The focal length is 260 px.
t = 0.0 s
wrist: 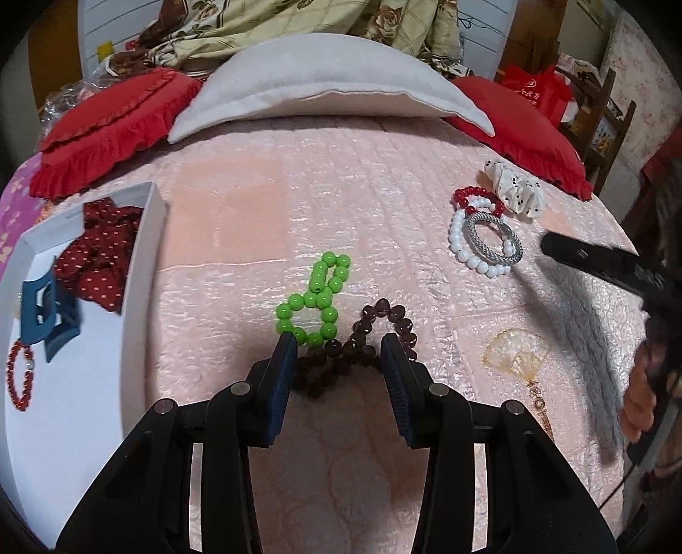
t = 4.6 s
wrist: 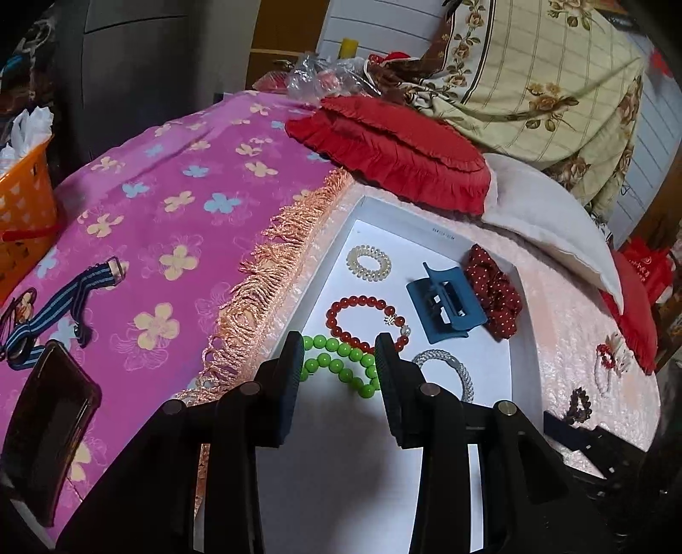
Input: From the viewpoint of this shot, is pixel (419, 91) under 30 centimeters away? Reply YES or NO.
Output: NO
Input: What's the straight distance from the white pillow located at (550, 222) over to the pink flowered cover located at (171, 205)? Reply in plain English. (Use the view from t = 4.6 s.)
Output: That's roughly 57 centimeters.
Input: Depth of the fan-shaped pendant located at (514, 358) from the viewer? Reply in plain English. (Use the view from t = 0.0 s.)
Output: 15 centimeters, roughly.
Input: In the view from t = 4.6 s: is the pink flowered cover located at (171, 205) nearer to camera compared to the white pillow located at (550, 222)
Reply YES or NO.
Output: YES
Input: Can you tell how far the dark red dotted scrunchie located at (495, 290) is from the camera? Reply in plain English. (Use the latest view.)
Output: I'd say 23 centimeters.
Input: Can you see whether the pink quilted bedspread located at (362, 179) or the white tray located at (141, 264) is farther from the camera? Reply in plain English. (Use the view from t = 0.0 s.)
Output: The pink quilted bedspread is deeper.
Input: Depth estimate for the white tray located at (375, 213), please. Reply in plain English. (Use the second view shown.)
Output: Roughly 29 centimeters.
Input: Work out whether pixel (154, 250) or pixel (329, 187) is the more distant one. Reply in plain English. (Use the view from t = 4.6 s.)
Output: That would be pixel (329, 187).
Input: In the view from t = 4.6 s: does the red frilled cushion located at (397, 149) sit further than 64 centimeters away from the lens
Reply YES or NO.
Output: NO
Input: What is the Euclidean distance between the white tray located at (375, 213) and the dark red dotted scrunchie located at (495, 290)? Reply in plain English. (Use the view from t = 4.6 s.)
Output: Straight line: 15 centimeters.
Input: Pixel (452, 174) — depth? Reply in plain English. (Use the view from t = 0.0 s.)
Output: Its depth is about 27 centimeters.
